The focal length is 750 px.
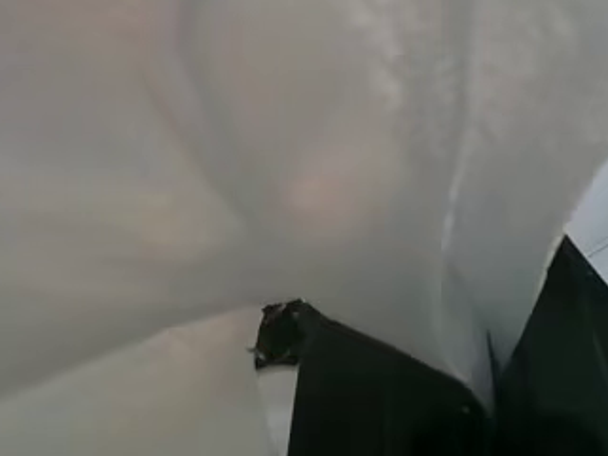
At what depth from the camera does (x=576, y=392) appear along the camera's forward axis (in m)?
0.056

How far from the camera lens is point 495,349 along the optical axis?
0.198ft

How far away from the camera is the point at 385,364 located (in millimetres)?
61

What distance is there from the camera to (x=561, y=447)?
5.4cm

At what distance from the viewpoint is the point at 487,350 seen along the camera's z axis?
0.061m

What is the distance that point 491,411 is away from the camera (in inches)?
2.27
